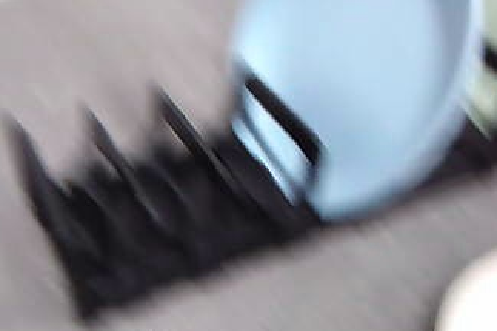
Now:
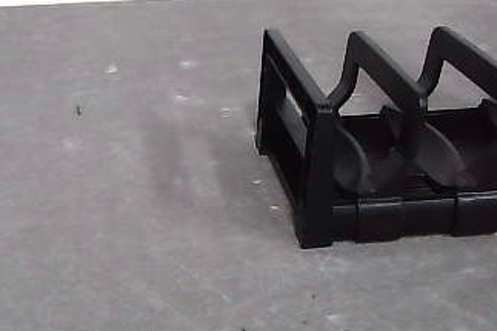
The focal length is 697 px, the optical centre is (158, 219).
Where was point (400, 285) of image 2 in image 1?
out of view
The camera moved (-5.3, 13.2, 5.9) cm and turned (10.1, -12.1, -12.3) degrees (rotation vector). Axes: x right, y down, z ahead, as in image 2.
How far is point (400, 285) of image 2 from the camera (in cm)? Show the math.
In image 1: out of view, so can't triangulate
Depth: about 33.6 cm
